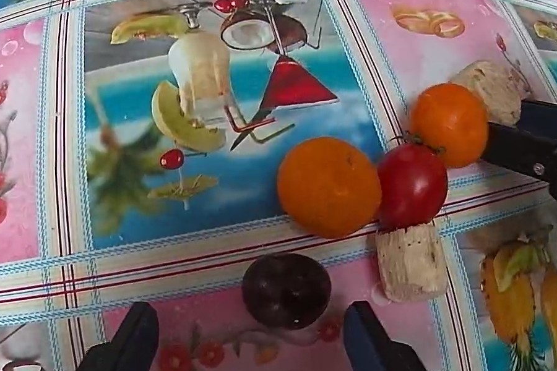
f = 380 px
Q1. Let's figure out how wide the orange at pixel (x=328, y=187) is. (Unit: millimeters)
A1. 35 mm

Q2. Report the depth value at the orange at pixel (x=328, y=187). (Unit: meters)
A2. 0.117 m

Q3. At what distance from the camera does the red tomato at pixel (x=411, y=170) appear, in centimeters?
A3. 12.4 cm

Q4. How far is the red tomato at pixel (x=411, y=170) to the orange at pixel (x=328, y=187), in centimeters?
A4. 3.3 cm

